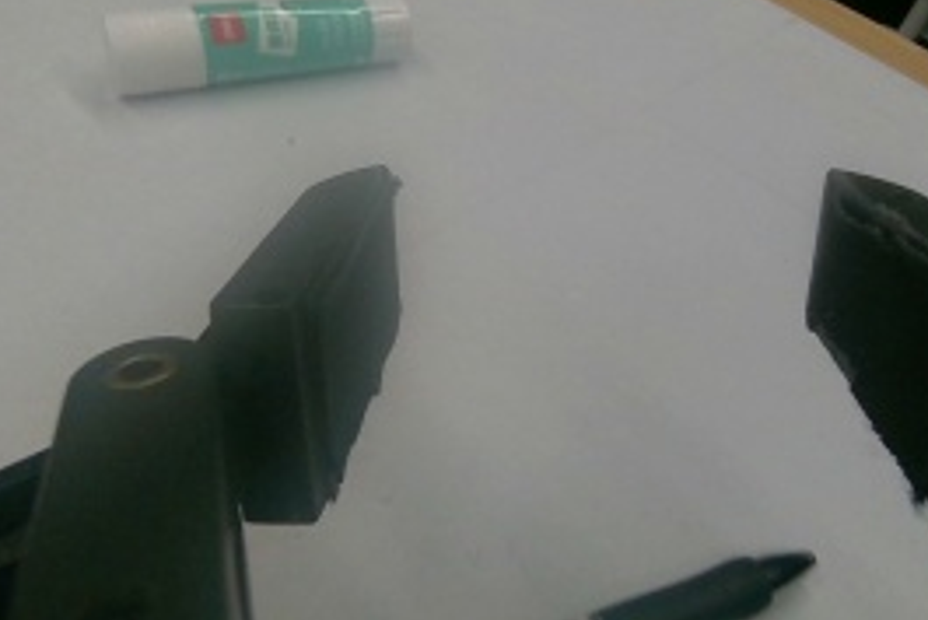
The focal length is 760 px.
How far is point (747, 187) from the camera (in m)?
0.277
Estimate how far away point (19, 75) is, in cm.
23.3
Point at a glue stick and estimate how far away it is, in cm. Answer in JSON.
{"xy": [197, 47], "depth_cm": 23.2}
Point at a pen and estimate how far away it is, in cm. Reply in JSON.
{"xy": [751, 579], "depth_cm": 15.7}
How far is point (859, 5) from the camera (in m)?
1.621
